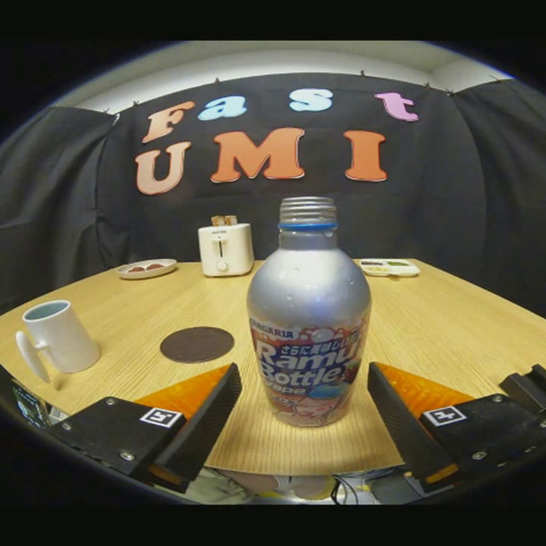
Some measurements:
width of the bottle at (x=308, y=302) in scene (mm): 59
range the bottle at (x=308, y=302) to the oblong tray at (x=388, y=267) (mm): 540
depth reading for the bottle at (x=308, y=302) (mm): 106
